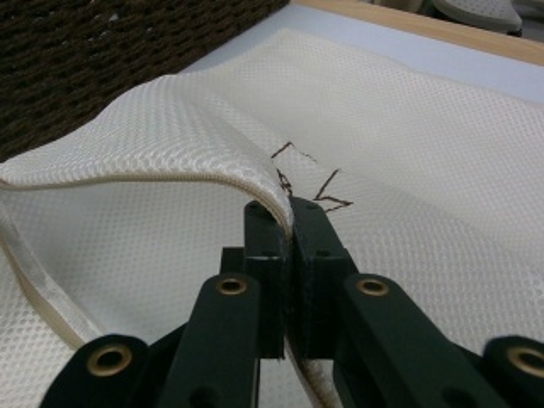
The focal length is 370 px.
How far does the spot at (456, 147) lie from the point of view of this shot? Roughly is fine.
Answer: 10 inches or so.
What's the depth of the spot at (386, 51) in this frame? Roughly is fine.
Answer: Approximately 14 inches.
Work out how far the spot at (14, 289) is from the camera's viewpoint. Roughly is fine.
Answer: Roughly 5 inches from the viewpoint.
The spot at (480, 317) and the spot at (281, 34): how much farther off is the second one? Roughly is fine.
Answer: By about 8 inches.
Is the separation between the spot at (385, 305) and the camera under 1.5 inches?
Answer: no
